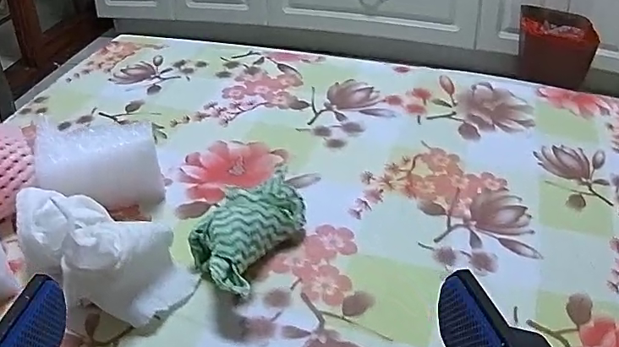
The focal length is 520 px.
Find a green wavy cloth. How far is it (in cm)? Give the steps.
Position in the image: (252, 220)
Opposite edges: (219, 204), (271, 250)
Size in the image = √((271 − 219)² + (250 − 204)²) = 69 px
True size ≈ 4.1 cm
Depth = focal length × true size / size in the image = 520 × 4.1 / 69 = 30.9 cm
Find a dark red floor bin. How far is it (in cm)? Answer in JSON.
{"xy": [557, 45], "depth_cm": 128.3}
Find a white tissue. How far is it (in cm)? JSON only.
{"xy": [121, 266], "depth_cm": 25.7}
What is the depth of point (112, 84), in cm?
51.4
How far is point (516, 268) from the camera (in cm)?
28.0
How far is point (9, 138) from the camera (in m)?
0.353
